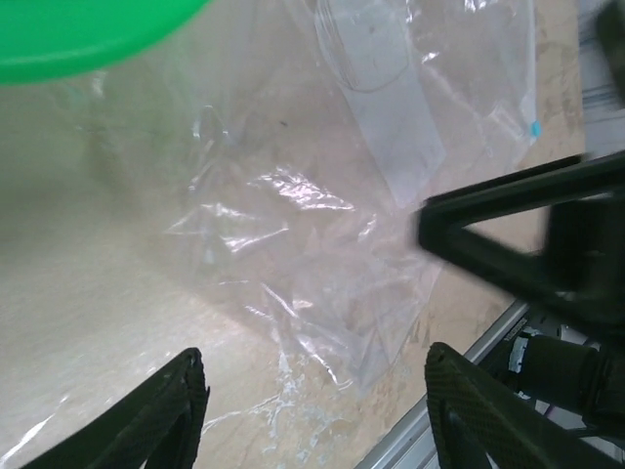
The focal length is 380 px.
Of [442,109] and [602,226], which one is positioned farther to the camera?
[442,109]

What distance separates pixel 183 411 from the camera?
0.081 metres

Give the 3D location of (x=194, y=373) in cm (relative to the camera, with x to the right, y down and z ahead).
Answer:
(-2.6, 3.2, 8.5)

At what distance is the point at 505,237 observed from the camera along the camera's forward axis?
0.369 metres

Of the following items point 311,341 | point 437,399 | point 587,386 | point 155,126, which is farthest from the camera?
point 587,386

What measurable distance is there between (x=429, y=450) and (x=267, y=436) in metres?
0.171

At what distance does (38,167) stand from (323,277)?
5.93 inches

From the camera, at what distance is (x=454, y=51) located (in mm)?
300

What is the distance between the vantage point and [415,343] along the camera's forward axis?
289 mm

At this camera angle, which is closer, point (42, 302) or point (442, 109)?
point (42, 302)

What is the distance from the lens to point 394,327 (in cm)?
27.2

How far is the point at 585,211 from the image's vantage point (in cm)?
11.7

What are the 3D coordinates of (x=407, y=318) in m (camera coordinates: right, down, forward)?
(0.073, 0.064, 0.281)

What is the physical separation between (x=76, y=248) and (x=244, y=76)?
0.111 meters

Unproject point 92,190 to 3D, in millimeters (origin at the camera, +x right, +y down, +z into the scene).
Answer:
(-87, -17, 152)

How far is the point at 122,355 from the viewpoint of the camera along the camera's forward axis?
16.2cm

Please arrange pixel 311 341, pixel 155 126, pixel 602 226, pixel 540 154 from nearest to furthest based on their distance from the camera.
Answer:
pixel 602 226, pixel 155 126, pixel 311 341, pixel 540 154

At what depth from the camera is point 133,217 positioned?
0.162 meters

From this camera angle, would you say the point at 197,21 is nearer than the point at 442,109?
Yes

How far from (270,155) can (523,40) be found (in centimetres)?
32.3

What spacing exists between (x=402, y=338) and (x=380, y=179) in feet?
0.387

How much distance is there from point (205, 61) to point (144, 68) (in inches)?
1.15

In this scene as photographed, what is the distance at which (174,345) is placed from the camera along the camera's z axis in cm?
17.6
